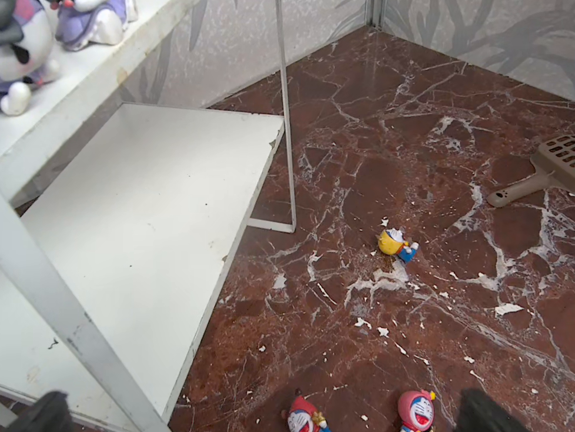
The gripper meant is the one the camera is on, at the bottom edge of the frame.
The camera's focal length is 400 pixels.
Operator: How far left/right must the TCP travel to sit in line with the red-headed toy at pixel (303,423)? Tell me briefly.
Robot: It's 3.6 centimetres right.
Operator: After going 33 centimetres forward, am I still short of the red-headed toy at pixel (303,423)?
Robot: No.
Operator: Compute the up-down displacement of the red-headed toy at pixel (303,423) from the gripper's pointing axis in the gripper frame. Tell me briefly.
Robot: Around 23.4 centimetres down, I think.
